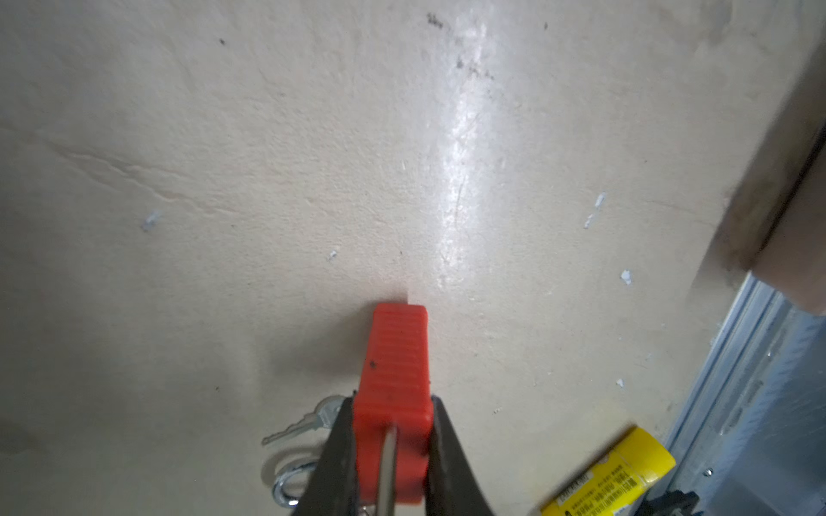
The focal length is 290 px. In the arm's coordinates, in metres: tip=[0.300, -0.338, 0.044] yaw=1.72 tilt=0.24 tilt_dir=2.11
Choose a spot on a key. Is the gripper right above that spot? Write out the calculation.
Key: at (319, 418)
Spot straight below the gripper: (394, 416)
Error right in the image ≈ -0.026 m
Error up in the image ≈ -0.031 m
Image right, in the arm's axes = (cos(yaw), sin(yaw)) = (cos(1.72), sin(1.72)) = (-0.149, 0.989)
Image up, in the arm's axes = (-sin(yaw), cos(yaw)) = (-0.989, -0.149)
Move = error right * image right + error up * image up = -0.026 * (-0.149, 0.989) + (-0.031) * (-0.989, -0.149) = (0.035, -0.021) m
Goal = tip + move = (0.300, -0.338) + (0.035, -0.021) = (0.335, -0.359) m
Distance to move = sqrt(0.035^2 + (-0.021)^2) = 0.041 m
Lined up (within 0.02 m)? 0.041 >= 0.02, so no
